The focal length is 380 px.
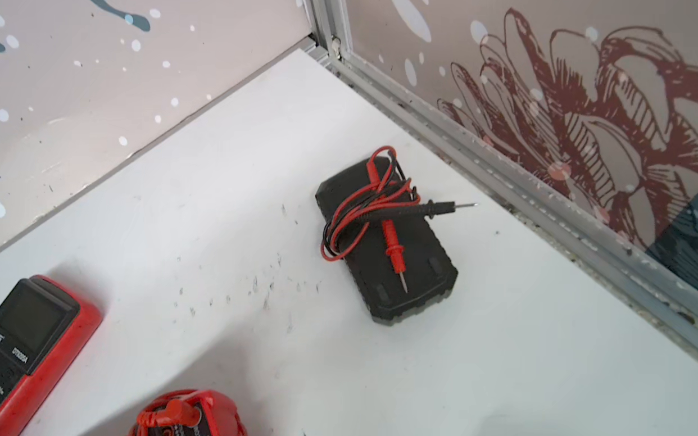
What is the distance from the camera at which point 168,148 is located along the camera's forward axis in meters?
0.435

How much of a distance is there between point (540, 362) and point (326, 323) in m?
0.145

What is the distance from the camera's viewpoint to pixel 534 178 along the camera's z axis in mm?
385

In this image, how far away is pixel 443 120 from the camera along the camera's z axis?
1.476 feet

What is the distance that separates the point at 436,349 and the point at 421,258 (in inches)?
2.35

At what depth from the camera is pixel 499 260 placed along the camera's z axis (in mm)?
294

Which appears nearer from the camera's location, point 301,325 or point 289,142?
point 301,325

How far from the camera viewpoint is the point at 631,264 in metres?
0.328

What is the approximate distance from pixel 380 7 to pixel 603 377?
389 mm

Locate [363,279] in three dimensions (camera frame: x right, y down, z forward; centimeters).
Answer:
(0.9, 4.2, 26.9)

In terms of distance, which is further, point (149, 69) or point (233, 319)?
point (149, 69)

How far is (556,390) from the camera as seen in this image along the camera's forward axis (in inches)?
9.47

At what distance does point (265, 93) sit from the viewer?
457 mm

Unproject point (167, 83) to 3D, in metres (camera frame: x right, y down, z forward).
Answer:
(-0.228, -0.155, 0.466)

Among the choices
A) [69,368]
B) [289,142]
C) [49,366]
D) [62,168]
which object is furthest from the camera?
[62,168]

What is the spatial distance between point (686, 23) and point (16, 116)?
0.567m

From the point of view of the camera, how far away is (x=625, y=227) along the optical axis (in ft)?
1.102

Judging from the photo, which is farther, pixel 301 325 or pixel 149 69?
pixel 149 69

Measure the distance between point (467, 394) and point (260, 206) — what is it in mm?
231

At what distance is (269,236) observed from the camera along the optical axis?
340 mm

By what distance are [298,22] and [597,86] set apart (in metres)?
0.376

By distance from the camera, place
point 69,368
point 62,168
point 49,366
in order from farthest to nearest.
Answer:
point 62,168 → point 69,368 → point 49,366

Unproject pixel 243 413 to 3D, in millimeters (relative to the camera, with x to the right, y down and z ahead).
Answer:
(-77, 133, 257)
